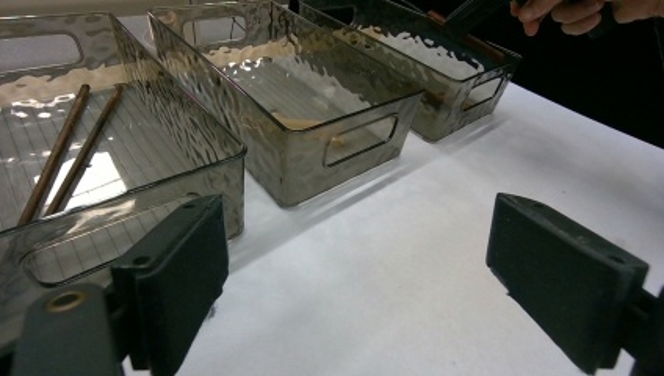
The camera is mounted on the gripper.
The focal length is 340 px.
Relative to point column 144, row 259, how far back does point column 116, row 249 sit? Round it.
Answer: 16 cm more distance.
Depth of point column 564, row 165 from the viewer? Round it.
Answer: 39 cm.
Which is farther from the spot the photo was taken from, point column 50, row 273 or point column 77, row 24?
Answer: Point column 77, row 24 is the more distant one.
